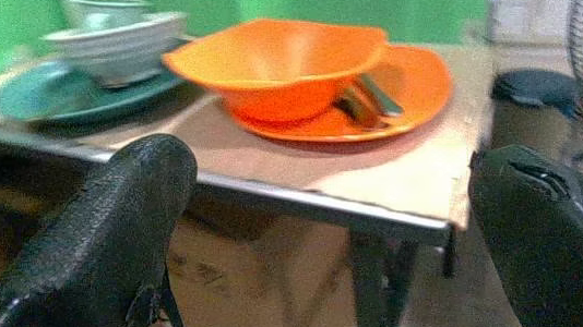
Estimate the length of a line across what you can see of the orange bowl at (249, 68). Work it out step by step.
Physical size ≈ 16.1 cm
Endpoints: (164, 63), (355, 75)
Apparent size = √((355 − 164)² + (75 − 63)²) = 191 px
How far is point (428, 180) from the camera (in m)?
0.305
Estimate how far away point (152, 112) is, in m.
0.437
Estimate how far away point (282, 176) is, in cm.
32.7
